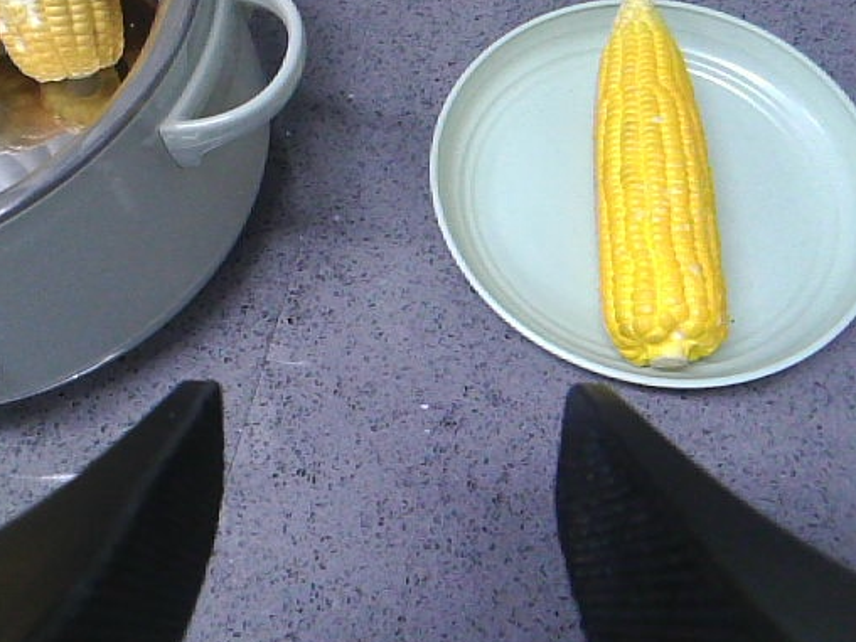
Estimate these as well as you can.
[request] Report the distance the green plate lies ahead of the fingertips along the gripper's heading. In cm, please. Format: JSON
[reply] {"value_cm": 25.6}
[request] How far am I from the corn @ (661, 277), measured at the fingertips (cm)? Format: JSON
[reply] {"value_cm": 22.6}
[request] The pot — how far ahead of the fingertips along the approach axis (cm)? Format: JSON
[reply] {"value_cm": 14.3}
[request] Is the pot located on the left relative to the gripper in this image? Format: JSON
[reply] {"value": true}
